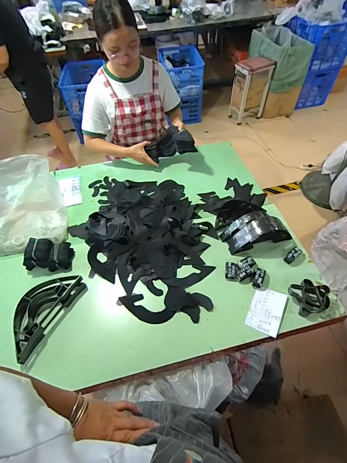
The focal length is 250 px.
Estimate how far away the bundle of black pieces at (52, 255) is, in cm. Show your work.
Edges: (23, 253), (74, 256)
True span ≈ 19.4 cm
Apparent span = √((74 − 23)² + (256 − 253)²) = 51 px
Distance from the camera = focal length × true span ÷ apparent span = 250 × 19.4 ÷ 51 = 95.1 cm
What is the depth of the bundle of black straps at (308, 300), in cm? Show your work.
Edges: (287, 291), (330, 291)
True span ≈ 14.5 cm
Apparent span = 330 − 287 = 43 px
Distance from the camera = focal length × true span ÷ apparent span = 250 × 14.5 ÷ 43 = 84.3 cm
